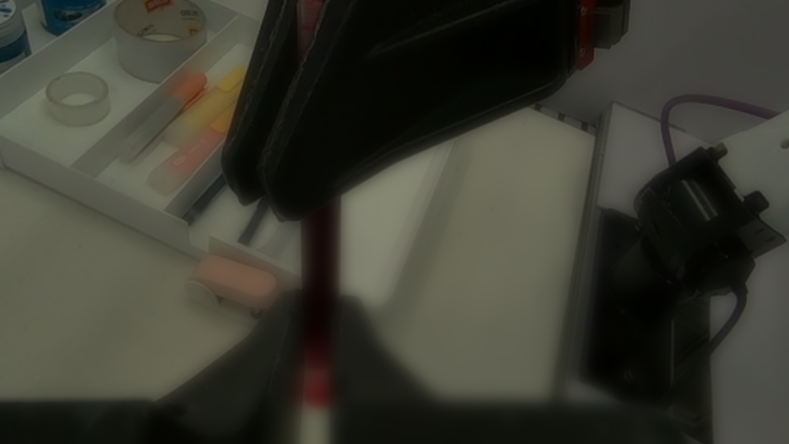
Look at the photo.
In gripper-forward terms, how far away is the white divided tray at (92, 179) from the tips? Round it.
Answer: approx. 22 centimeters
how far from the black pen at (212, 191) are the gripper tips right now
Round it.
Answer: approx. 34 centimeters
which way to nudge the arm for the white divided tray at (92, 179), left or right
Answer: left
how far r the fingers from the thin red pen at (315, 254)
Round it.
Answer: approx. 2 centimeters
